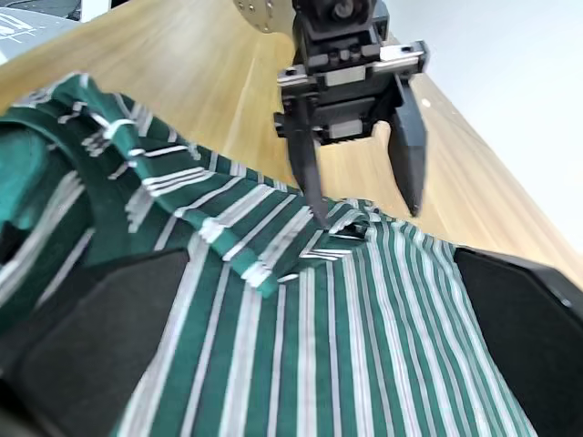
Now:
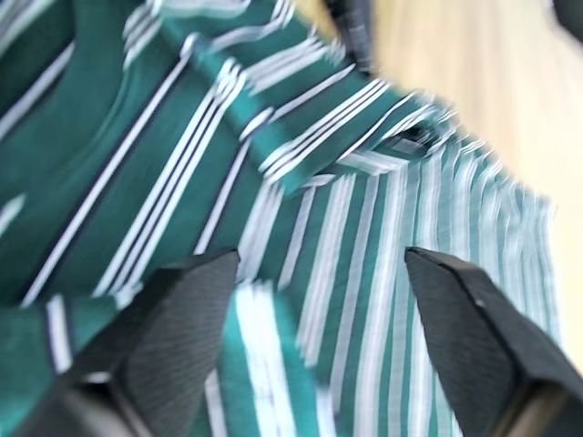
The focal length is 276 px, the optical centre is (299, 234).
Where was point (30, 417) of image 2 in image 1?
on the gripper
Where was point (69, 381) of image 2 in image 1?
on the gripper
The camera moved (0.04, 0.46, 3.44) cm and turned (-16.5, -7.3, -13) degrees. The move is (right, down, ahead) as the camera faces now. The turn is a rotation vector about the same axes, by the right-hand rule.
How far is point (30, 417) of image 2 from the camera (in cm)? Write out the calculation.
Same point in image 1: it moves with the camera, so can't triangulate
Depth ≈ 4.8 cm
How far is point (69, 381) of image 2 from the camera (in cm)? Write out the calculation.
Same point in image 1: it moves with the camera, so can't triangulate
Depth ≈ 5.2 cm
